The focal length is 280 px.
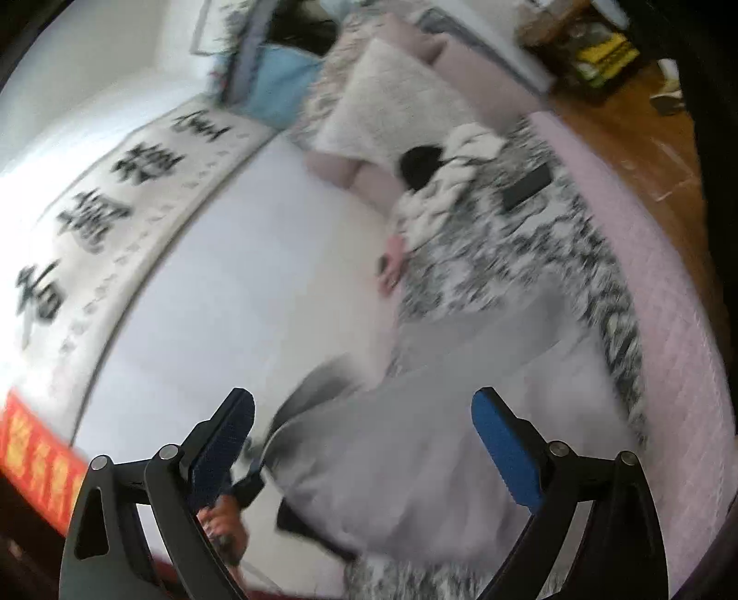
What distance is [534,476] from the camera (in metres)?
0.061

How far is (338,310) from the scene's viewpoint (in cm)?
98.5

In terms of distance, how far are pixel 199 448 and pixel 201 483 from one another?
0.037 feet

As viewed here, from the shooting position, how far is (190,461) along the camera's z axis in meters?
0.062

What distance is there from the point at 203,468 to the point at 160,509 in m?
0.024

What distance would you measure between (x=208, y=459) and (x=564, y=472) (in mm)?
105

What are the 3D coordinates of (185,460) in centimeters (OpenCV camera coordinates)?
(-5.3, 4.4, 6.2)

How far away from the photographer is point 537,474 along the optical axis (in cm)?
6.1

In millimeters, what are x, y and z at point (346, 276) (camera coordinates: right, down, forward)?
(-72, -132, 1052)

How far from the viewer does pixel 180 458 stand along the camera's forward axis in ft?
0.206

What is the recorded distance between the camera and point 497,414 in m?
0.091

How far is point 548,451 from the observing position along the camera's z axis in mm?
67

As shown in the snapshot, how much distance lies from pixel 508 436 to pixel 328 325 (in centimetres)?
88.2

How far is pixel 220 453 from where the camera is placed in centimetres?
7.6

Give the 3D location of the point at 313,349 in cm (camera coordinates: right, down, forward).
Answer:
(-16.5, 11.9, 89.5)

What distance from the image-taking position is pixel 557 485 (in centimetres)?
5.2
